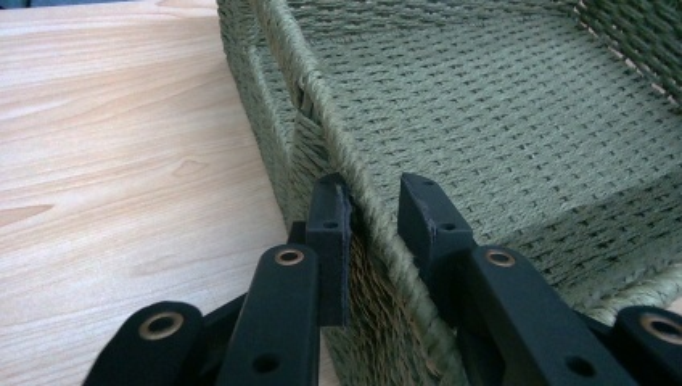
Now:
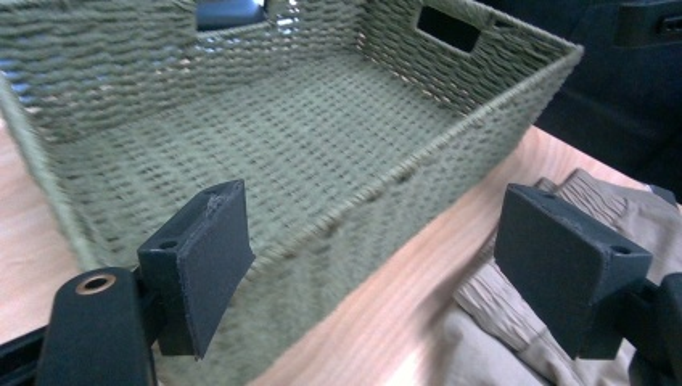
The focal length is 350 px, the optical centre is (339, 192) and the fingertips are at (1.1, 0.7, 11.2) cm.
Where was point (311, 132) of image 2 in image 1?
[506, 103]
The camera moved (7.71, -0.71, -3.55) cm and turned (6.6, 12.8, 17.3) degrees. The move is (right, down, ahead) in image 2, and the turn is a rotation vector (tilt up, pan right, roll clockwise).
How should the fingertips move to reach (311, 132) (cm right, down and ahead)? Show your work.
In image 1: (506, 103)
Lens distortion: small
Corrected for the turn = (506, 103) rotated by (-6.6, -12.8, -17.3) degrees = (392, 119)
Disparity in x = 392 − 311 = 81 px
Pixels from centre = 392 − 339 = 53 px
Depth = (focal length × move right − pixels from centre × move ahead) / disparity = (350 × 7.71 − 53 × (-3.55)) / 81 = (2698.5 − (-188.15)) / 81 = 2886.65 / 81 = 35.6 cm
Right of the camera = (x − centre x) × depth / focal length = (311 − 339) × 35.6 / 350 = -2.8 cm
Down from the camera = (y − centre y) × depth / focal length = (132 − 192) × 35.6 / 350 = -6.1 cm
From the fingertips = (right, down, depth) − fingertips = (-2.8, -6.1, 35.6) − (1.1, 0.7, 11.2) = (-3.9, -6.8, 24.4) cm
Between the fingers? no
